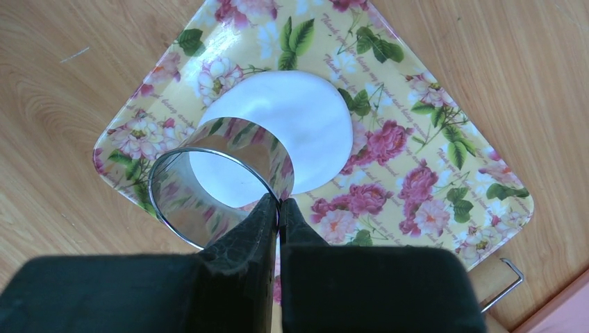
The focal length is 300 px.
Quick check: how far is point [268, 146] from point [415, 69] in centimeters? Reply in plain English.
They're about 13.3cm apart.

Work out how far point [407, 224] is from the camera's viewpoint. In centimeters, please. Reply in plain English.
Looks like 25.6cm.

Distance from point [309, 174] to point [23, 223] in centimeters? Reply in plain English.
It's about 23.3cm.

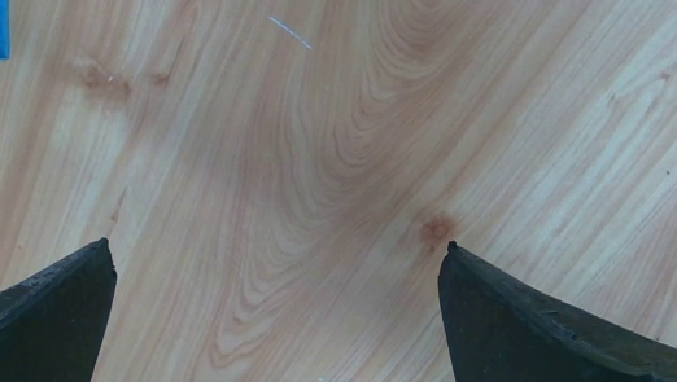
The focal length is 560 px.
Quick check: how far is point [20, 43] from point [615, 237] in centimeters? Reply in plain English.
They're about 28.3cm apart.

Work out how far point [658, 127] is from the camera's viewpoint. In centimeters, please. Reply in plain English.
Looks like 21.8cm.

Distance from point [605, 179] to point [167, 22] in centimeters? Reply in plain English.
It's about 19.3cm.

